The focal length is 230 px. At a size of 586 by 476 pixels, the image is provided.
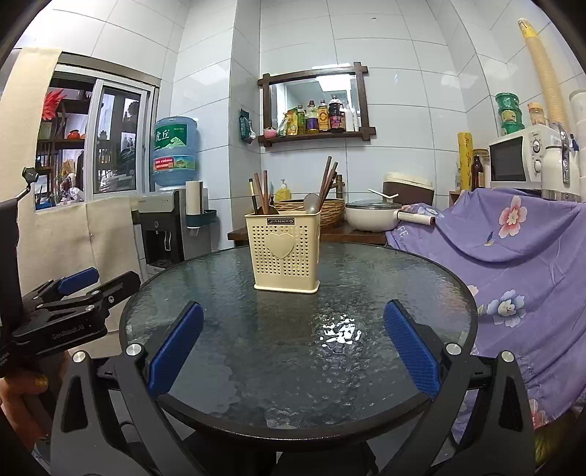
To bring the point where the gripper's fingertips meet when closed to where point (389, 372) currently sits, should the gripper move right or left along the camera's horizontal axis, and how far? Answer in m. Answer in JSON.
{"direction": "right", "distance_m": 0.111}

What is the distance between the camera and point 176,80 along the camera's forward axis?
1.17 meters

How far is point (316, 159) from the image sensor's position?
4.654 feet

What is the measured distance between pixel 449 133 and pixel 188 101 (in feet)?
5.68

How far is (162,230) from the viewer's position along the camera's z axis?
40.99 inches

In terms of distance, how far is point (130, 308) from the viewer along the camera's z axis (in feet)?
1.16

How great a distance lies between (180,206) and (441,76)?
186.8cm

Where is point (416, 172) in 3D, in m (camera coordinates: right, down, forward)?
(0.791, -0.404, 1.243)

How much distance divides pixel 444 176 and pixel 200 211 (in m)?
1.47

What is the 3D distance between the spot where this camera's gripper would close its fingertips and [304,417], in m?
0.14

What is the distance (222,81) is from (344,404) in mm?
1492

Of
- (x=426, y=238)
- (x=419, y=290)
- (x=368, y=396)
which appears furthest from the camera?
(x=426, y=238)

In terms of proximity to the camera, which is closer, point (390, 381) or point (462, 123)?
point (390, 381)

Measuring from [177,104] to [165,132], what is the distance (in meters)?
0.43

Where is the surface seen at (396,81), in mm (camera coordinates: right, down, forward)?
(701, -1043, 1134)

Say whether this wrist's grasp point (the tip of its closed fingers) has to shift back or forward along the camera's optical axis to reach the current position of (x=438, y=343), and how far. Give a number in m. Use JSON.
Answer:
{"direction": "back", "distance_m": 0.055}

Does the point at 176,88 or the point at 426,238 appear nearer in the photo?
the point at 426,238

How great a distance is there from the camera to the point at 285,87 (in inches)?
54.00

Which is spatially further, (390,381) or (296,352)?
(296,352)

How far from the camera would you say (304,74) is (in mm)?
1263

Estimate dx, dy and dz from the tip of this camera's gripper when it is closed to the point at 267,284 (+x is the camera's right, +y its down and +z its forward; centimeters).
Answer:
(-5.2, 6.3, 33.1)

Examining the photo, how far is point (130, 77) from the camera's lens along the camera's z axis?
2.736ft

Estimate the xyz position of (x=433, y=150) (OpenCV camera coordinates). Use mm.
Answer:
(908, -551, 1175)

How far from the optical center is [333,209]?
109.1 cm

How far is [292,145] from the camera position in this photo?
1448 millimetres

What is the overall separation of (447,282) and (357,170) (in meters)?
1.08

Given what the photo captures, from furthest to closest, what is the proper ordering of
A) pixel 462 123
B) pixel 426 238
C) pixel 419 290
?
pixel 462 123, pixel 426 238, pixel 419 290
